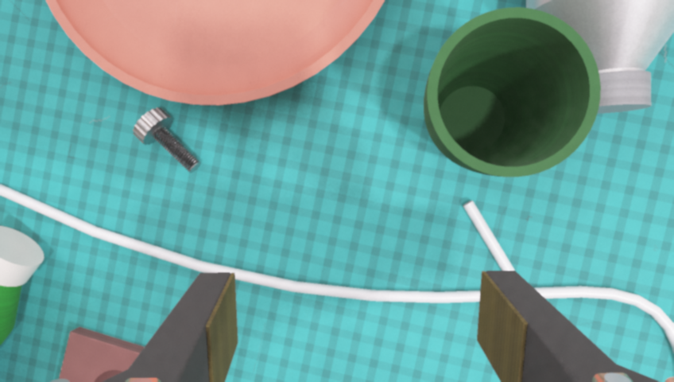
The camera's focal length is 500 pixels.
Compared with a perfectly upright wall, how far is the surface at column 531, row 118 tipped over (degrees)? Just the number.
8
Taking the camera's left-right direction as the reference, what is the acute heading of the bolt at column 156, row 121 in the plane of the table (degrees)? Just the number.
44
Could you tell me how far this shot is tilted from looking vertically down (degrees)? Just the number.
6
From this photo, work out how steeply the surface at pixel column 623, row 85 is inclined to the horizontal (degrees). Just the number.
3
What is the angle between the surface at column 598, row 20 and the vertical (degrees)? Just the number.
44
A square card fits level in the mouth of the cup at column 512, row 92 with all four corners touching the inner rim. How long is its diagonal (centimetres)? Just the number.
4.9
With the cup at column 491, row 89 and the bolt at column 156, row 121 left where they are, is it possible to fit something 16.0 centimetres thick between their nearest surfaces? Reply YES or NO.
NO
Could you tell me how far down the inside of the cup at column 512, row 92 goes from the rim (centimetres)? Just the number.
7.7
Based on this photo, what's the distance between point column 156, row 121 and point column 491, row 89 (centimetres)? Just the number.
16.2
